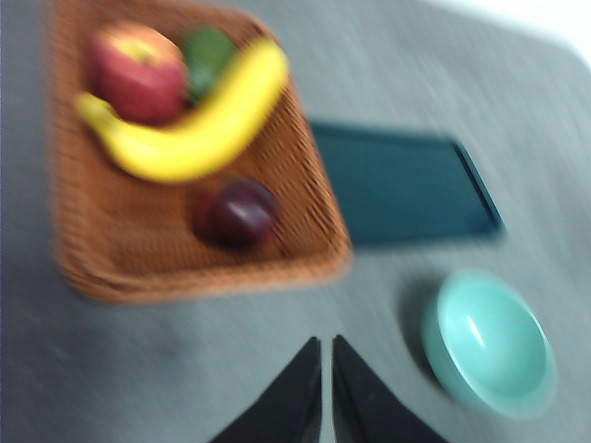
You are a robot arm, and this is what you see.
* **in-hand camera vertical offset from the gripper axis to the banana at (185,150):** up 1.4 centimetres
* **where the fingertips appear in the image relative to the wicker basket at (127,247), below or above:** below
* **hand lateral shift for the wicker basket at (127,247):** left 14.6 centimetres
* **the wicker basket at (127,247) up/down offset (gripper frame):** down 5.0 centimetres
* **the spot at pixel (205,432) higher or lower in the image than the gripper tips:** lower
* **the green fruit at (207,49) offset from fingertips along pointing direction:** 32.4 centimetres
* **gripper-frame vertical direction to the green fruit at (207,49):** up
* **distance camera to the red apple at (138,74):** 33.3 centimetres
